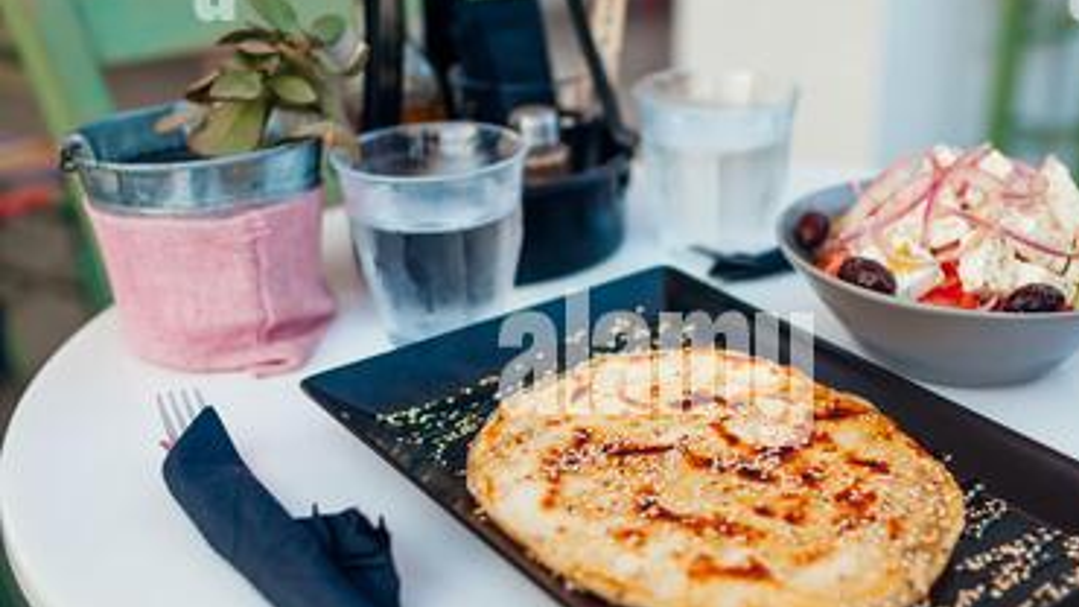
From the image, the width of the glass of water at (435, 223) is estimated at 9.3 cm.
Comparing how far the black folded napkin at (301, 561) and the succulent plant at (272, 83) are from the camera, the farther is the succulent plant.
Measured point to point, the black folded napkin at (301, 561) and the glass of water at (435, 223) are 20.4 cm apart.
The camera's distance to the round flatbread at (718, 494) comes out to 65.9 cm.
